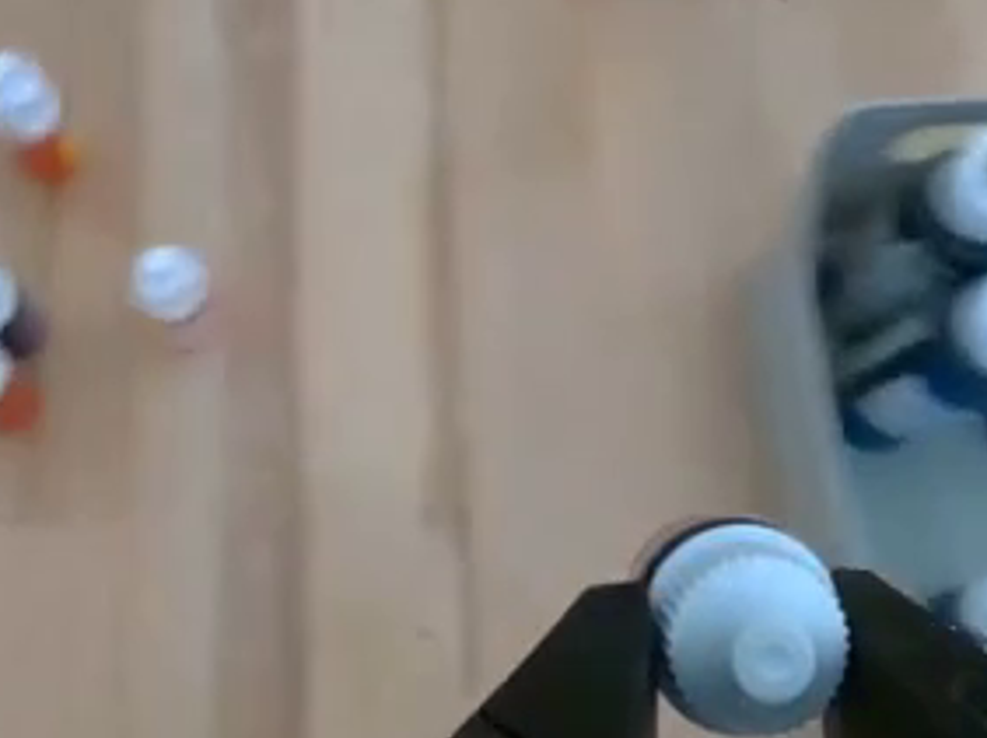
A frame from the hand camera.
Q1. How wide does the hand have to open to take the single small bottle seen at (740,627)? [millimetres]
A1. ~15 mm

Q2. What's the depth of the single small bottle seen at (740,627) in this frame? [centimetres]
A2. ~8.8 cm

